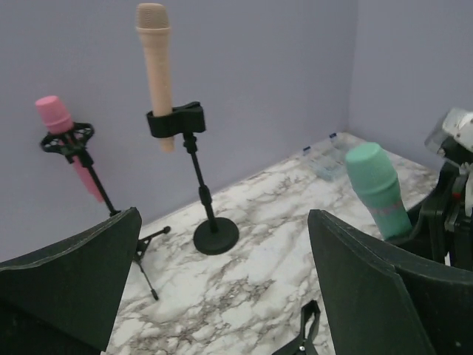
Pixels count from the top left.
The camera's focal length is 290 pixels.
Q1. If this photo were mirrored horizontally, which would appear on the left, the beige microphone at 153,27 or the mint-green microphone at 372,173?
A1. the mint-green microphone

Q2. After mirroring the image top-to-bottom, is the mint-green microphone at 372,173 on the right or left side?
A2. right

